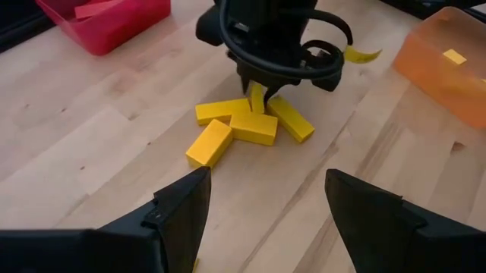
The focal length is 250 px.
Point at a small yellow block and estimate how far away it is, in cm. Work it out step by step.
Position in the image: (254, 126)
Endpoints: (230, 122), (276, 132)
Apparent size = √((276 - 230)² + (132 - 122)²) = 47 px
Real size ≈ 6.0 cm
Distance = focal length × real size / apparent size = 250 × 6.0 / 47 = 31.9 cm
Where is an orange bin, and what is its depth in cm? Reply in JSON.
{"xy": [441, 58], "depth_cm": 35.4}
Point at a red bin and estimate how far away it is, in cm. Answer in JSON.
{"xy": [102, 31], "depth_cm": 37.0}
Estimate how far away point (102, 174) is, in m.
0.30
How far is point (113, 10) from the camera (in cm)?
36.6
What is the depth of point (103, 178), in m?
0.30
